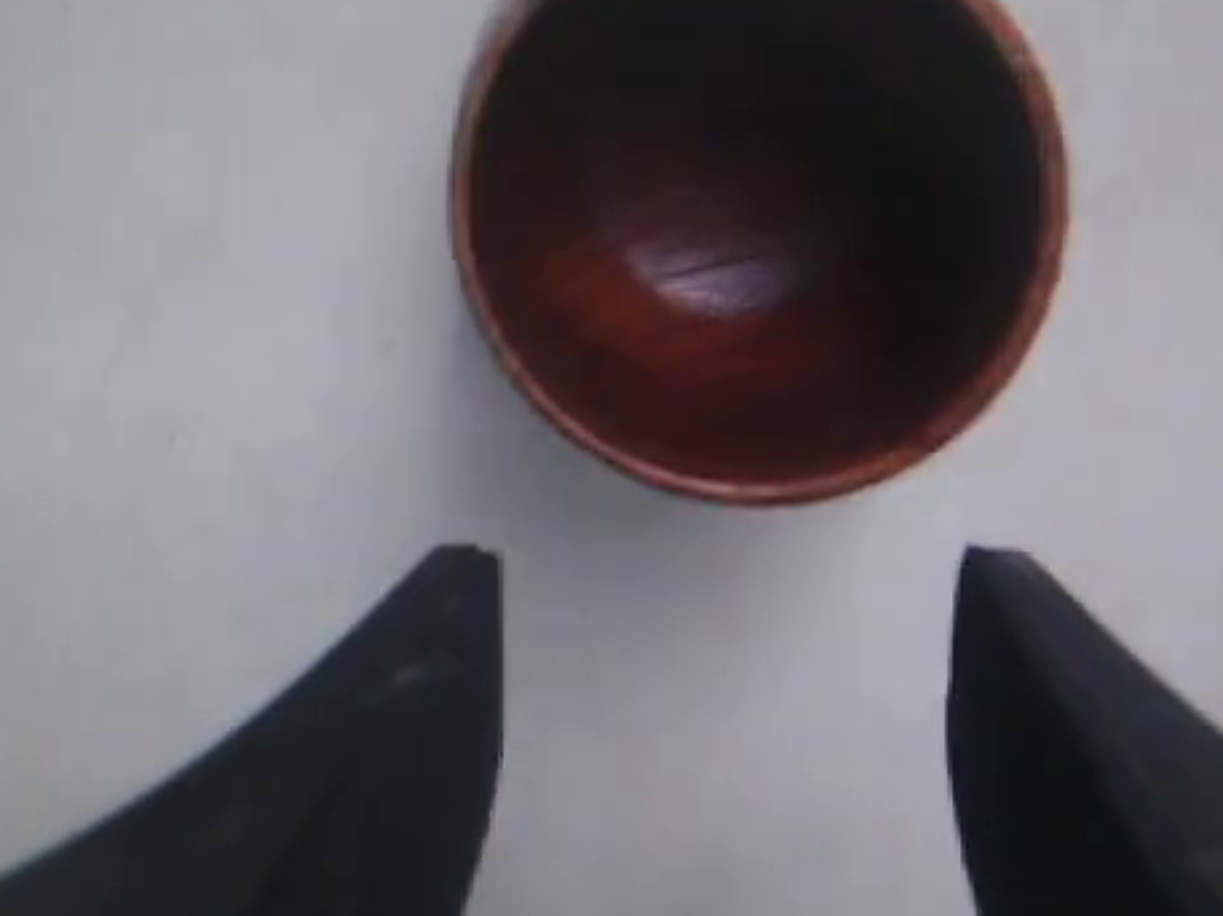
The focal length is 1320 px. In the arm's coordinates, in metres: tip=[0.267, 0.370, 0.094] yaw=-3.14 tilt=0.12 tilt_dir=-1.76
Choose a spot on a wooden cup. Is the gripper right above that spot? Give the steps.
Wooden cup: at (758, 196)
Where the gripper would land: (724, 491)
Error right in the image ≈ 0.006 m
Error up in the image ≈ 0.025 m
Image right, in the arm's axes = (cos(yaw), sin(yaw)) = (cos(-3.14), sin(-3.14)) = (-1.000, -0.002)
Image up, in the arm's axes = (-sin(yaw), cos(yaw)) = (0.002, -1.000)
Move = error right × image right + error up × image up = 0.006 × (-1.000, -0.002) + 0.025 × (0.002, -1.000) = (-0.006, -0.025) m
Goal = tip + move = (0.267, 0.370) + (-0.006, -0.025) = (0.261, 0.345) m
Distance to move = √((-0.006)² + (-0.025)²) = 0.026 m
Lined up (within 0.02 m)? 0.026 ≥ 0.02, so no
